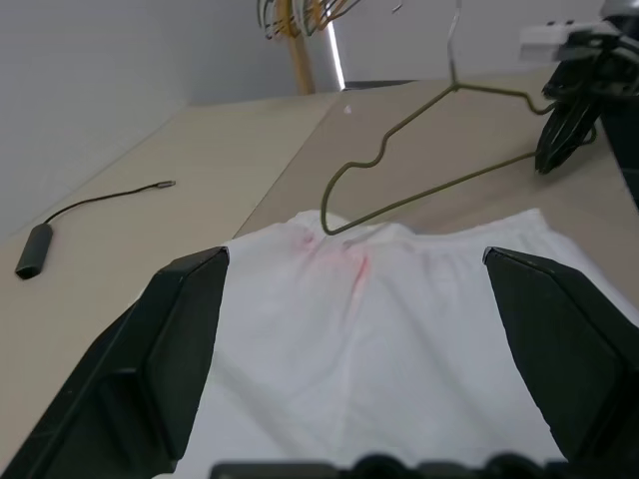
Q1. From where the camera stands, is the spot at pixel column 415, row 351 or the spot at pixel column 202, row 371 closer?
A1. the spot at pixel column 202, row 371

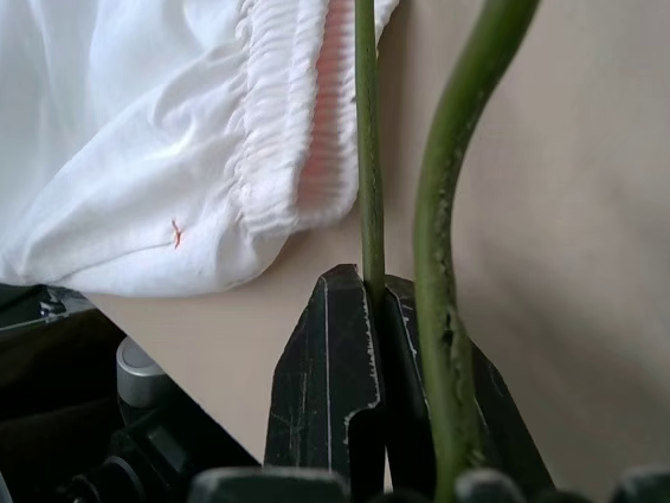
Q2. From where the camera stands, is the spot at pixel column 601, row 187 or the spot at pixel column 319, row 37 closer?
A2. the spot at pixel column 601, row 187

